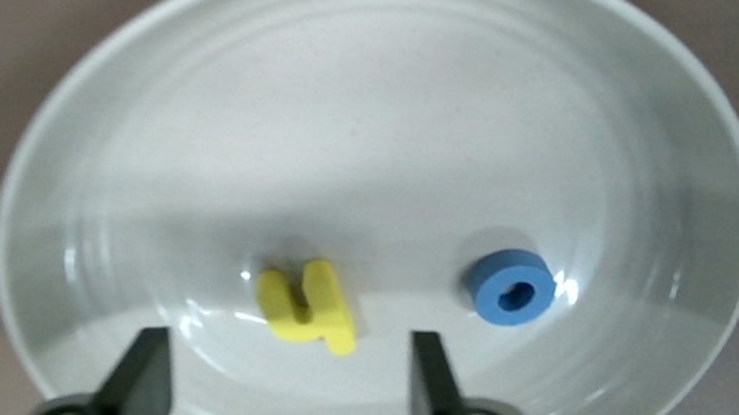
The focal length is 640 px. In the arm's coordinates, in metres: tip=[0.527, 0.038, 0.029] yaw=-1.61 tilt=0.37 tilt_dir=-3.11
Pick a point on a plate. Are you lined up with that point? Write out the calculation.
Plate: at (400, 111)
Where the gripper would land: (295, 289)
Gap right in the picture ≈ 0.029 m
Gap up in the picture ≈ 0.056 m
Picture right, in the arm's axes = (cos(yaw), sin(yaw)) = (cos(-1.61), sin(-1.61)) = (-0.039, -0.999)
Picture up, in the arm's axes = (-sin(yaw), cos(yaw)) = (0.999, -0.039)
Move = gap right × picture right + gap up × picture up = 0.029 × (-0.039, -0.999) + 0.056 × (0.999, -0.039) = (0.055, -0.031) m
Goal = tip + move = (0.527, 0.038) + (0.055, -0.031) = (0.582, 0.007) m
Distance to move = √(0.055² + (-0.031)²) = 0.063 m
Lined up (within 0.02 m)? 0.063 ≥ 0.02, so no
